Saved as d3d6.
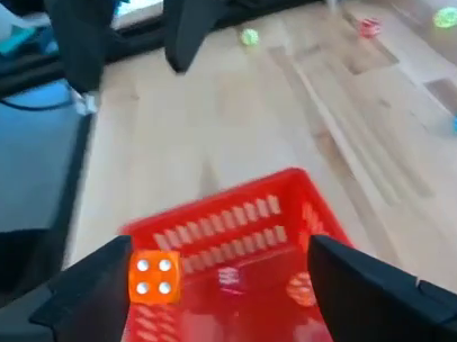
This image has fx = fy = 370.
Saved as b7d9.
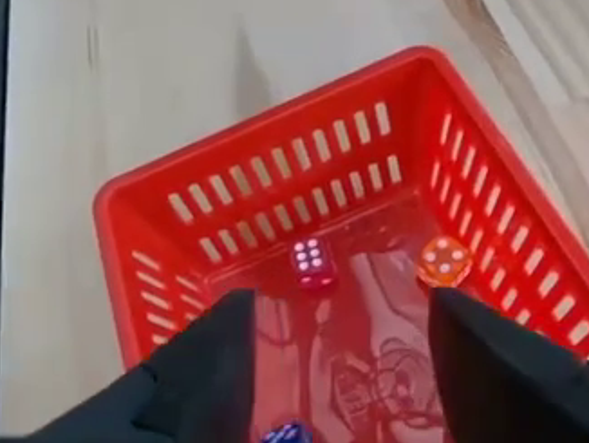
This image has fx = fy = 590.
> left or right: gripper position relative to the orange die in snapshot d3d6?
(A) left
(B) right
B
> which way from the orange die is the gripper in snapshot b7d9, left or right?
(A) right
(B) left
B
